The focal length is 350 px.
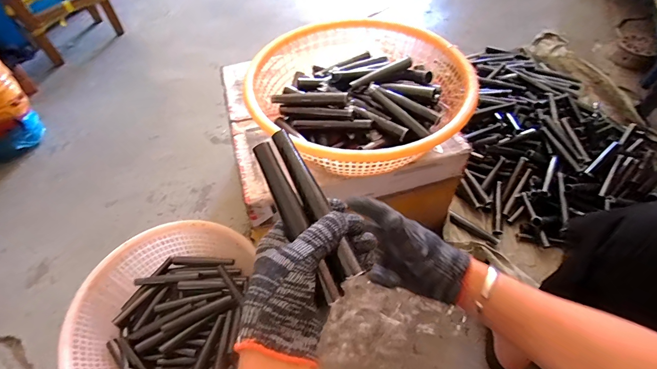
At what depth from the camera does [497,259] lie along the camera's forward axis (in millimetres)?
781

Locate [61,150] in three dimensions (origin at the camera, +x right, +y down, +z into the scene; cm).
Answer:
(-84.9, -10.8, 106.7)

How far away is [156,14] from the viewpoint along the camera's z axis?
5.476ft

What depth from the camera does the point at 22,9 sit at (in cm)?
120.9

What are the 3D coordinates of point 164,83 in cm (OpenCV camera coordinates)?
(-63.0, -38.9, 131.0)

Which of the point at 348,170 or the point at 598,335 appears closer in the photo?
the point at 598,335

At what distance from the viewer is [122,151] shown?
3.521 feet

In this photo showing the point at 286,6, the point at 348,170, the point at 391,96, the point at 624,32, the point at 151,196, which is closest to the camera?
the point at 348,170

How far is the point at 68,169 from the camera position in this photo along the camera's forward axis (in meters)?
1.012

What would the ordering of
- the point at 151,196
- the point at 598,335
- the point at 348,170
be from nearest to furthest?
the point at 598,335 → the point at 348,170 → the point at 151,196

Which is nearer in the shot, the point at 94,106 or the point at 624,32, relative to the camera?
the point at 94,106

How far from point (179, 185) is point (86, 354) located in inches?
18.85

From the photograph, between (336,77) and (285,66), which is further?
(285,66)

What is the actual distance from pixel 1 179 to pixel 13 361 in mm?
578

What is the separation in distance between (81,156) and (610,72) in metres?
1.802

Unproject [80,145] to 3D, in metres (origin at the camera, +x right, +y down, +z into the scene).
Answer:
(-0.795, -0.126, 1.079)

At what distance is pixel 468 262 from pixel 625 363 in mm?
147

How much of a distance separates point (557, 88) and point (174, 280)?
4.322 feet

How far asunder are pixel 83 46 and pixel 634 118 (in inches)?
80.96

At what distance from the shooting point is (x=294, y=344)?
0.250 meters

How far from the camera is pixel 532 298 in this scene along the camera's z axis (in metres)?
0.360

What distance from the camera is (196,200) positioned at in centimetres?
97.3

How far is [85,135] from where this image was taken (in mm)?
1116
